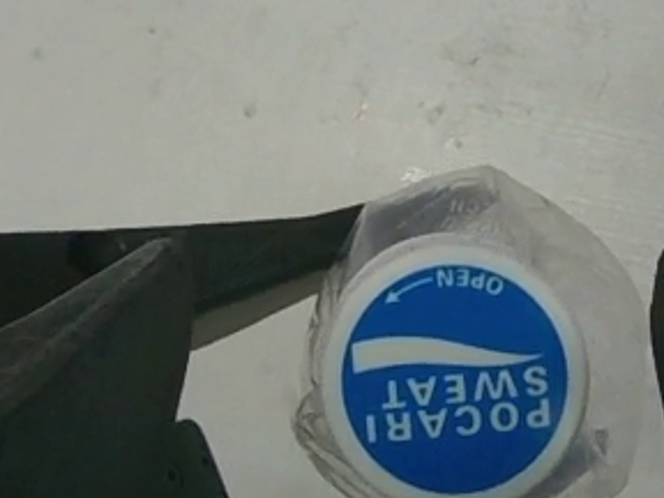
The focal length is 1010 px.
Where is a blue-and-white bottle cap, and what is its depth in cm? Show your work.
Pixel: (455, 358)
Opposite edges: (332, 330), (576, 427)
Apparent span = sqrt((576 - 332)**2 + (427 - 330)**2) = 263 px
True span ~ 2.8 cm
Distance = focal length * true span / apparent span = 1010 * 2.8 / 263 = 10.8 cm
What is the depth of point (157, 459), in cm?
13.3
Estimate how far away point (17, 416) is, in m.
0.088
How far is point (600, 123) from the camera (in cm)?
47.9
